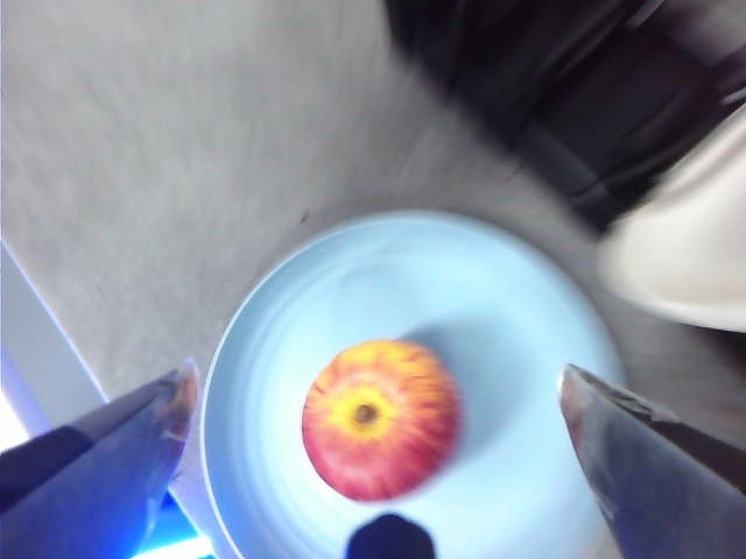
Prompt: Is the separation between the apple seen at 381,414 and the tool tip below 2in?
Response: No.

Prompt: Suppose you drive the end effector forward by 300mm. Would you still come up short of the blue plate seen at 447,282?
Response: No.

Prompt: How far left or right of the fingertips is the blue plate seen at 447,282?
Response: Looks like 1.4in to the right.

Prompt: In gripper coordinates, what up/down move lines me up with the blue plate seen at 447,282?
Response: Move the gripper 1.2in down.

